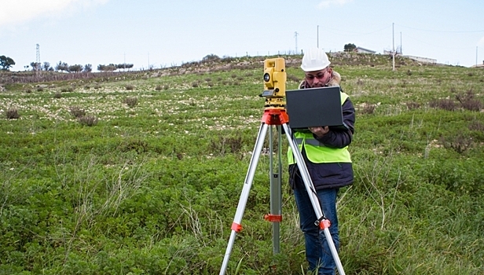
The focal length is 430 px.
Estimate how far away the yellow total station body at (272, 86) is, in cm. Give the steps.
Edges: (276, 57), (274, 106)
Actual span ≈ 33.6 cm
Span in pixels = sqrt((276 - 274)^2 + (106 - 57)^2) = 49 px
Distance from the camera = focal length * actual span / span in pixels = 430 * 33.6 / 49 = 294.9 cm
